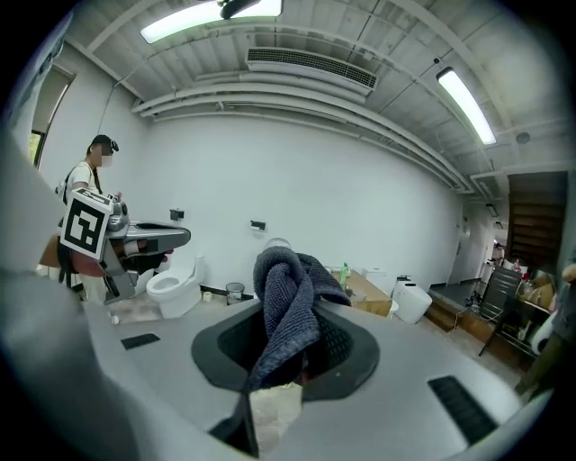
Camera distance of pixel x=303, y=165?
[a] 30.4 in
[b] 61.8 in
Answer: [b]
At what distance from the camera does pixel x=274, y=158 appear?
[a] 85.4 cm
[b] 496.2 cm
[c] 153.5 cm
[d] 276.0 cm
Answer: [c]
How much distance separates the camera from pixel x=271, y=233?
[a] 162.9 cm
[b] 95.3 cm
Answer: [a]
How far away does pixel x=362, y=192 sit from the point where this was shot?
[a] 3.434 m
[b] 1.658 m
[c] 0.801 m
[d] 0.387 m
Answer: [b]
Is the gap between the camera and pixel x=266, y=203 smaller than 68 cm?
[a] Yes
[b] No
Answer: [b]
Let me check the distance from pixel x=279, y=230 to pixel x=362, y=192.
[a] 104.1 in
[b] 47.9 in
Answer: [b]
